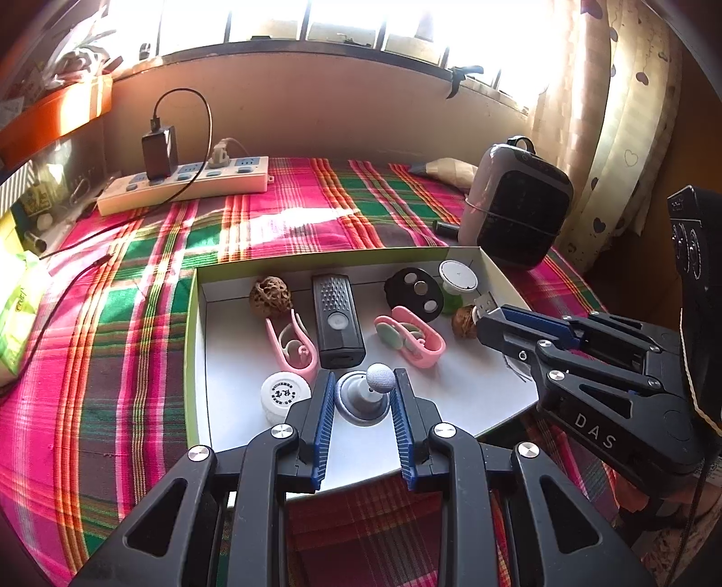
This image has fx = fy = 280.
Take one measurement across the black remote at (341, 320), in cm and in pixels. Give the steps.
True span ≈ 2.6 cm
Edges: (316, 324), (357, 318)
Span in the image = √((357 − 316)² + (324 − 318)²) = 41 px
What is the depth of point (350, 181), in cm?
38.2
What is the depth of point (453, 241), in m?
0.31
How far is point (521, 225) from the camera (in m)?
0.25
